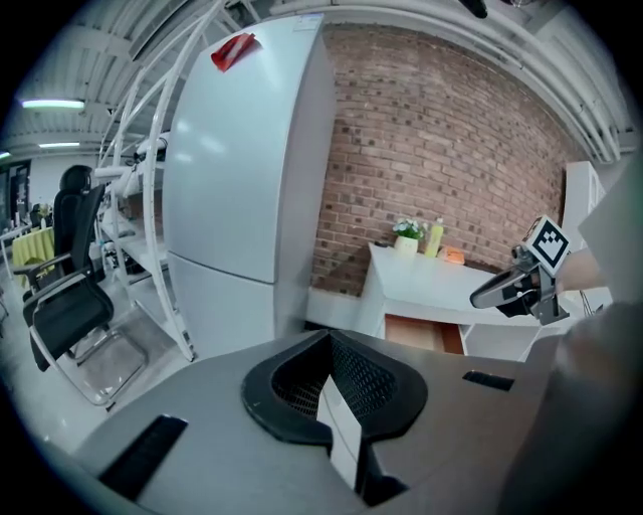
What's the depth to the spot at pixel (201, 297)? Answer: The camera is 44.9 cm from the spot at pixel (201, 297).
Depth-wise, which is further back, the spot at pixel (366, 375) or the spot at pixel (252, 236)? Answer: The farther one is the spot at pixel (252, 236).
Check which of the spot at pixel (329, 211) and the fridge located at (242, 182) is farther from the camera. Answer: The spot at pixel (329, 211) is more distant.
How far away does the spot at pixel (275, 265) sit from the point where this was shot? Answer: It's 37.6 cm away.
